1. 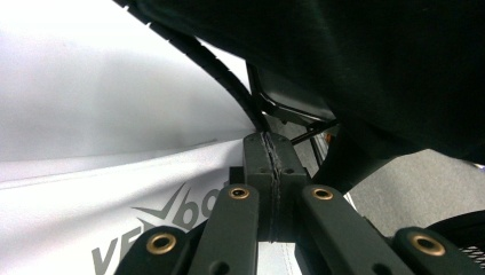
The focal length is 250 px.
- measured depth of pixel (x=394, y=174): 145.6cm
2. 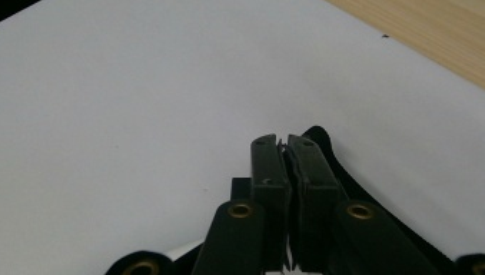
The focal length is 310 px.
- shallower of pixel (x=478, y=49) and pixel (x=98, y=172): pixel (x=98, y=172)
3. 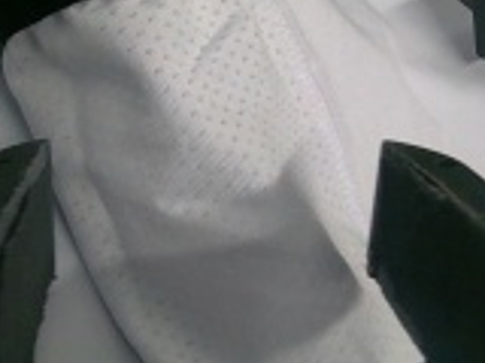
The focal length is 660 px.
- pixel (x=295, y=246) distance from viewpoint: 10.3cm
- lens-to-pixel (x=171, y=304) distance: 10.8cm
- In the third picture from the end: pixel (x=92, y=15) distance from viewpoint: 20.1cm
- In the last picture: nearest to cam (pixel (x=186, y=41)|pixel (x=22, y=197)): pixel (x=22, y=197)
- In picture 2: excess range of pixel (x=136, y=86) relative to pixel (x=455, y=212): 5.8cm
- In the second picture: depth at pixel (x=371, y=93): 15.3cm
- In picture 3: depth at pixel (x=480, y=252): 7.6cm
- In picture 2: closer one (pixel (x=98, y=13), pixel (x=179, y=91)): pixel (x=179, y=91)
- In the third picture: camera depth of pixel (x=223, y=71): 10.6cm
